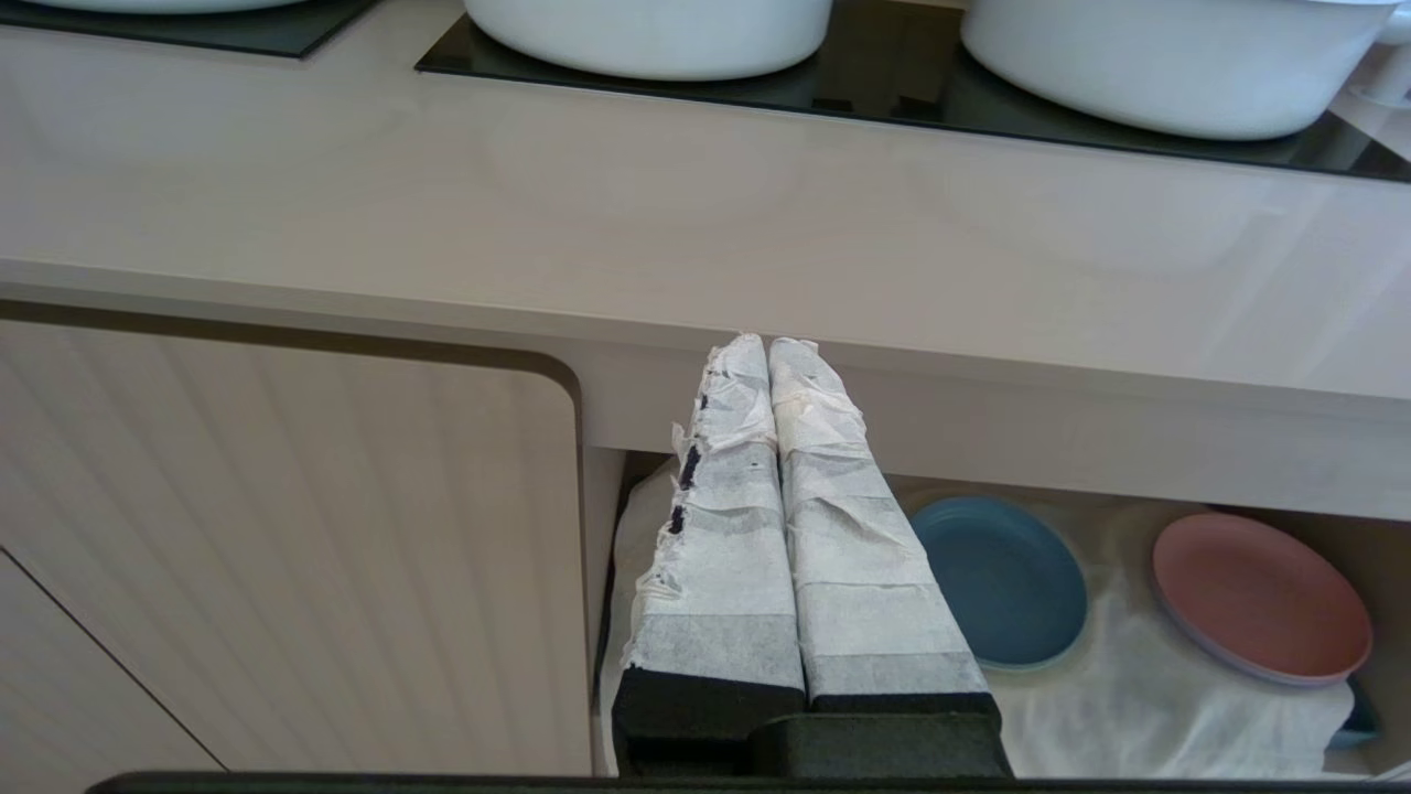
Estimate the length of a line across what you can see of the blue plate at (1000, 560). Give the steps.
True size ≈ 18.3 cm
Opposite edges: (969, 497), (1050, 659)
Apparent size = √((1050 - 969)² + (659 - 497)²) = 181 px
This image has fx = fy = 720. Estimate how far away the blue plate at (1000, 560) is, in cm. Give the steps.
Distance from the camera = focal length · true size / apparent size = 720 · 18.3 / 181 = 72.8 cm
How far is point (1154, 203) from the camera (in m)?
0.49
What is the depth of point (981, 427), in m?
0.39
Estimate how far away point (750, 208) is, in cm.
43.2
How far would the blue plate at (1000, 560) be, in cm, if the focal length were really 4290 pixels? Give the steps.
Distance from the camera = focal length · true size / apparent size = 4290 · 18.3 / 181 = 433.7 cm
